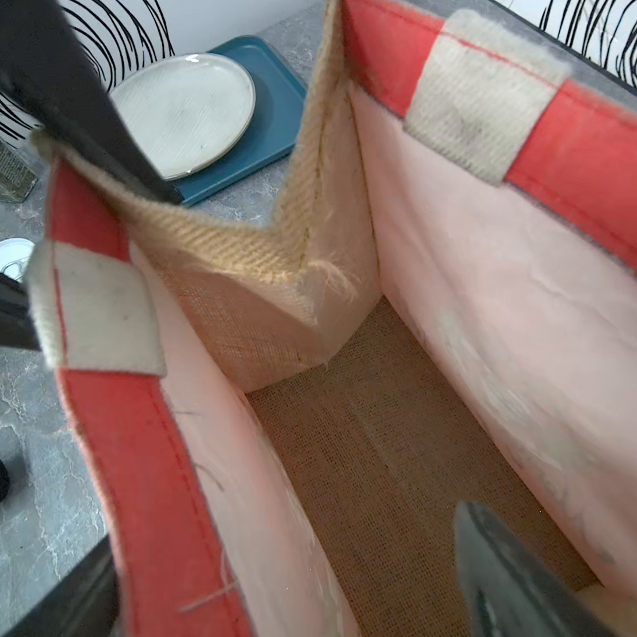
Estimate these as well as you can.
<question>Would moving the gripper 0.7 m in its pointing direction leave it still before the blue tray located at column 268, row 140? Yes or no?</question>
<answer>no</answer>
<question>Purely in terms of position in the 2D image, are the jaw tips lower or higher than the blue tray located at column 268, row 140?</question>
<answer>lower</answer>
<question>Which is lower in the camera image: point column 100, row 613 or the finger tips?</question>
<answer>point column 100, row 613</answer>
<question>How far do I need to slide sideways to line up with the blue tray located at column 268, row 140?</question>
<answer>left 5.2 cm</answer>
